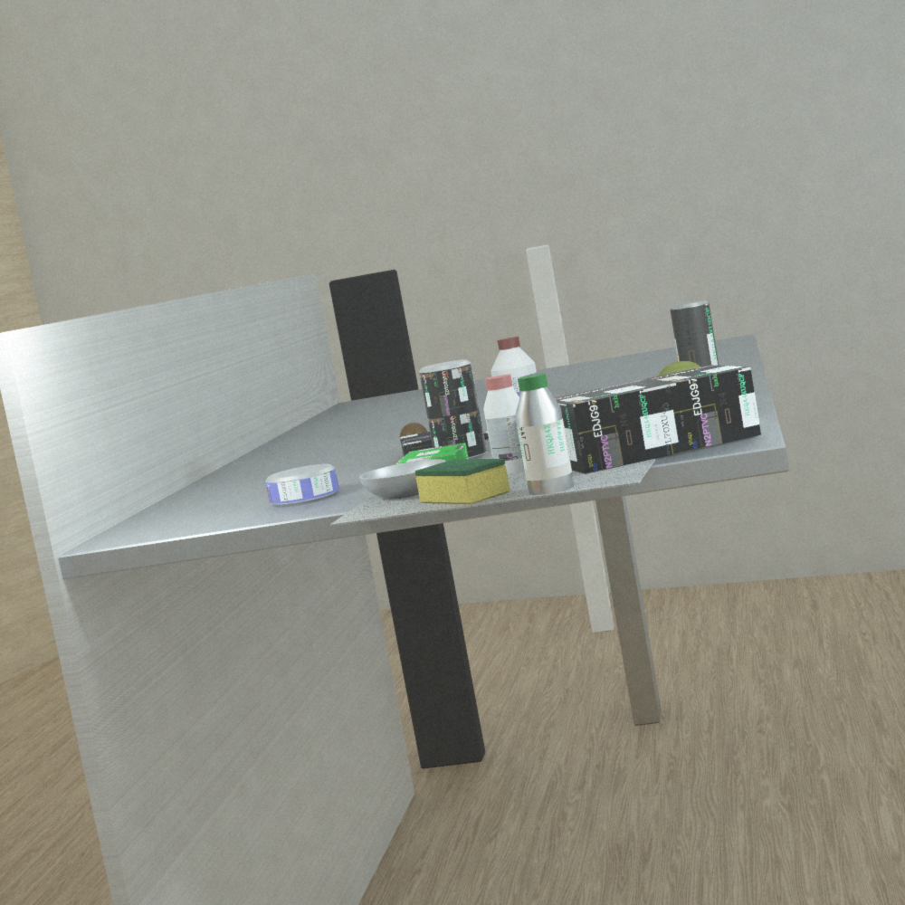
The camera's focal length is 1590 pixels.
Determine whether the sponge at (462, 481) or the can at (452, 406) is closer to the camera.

sponge

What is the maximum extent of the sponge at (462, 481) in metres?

0.10

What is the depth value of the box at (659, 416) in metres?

1.72

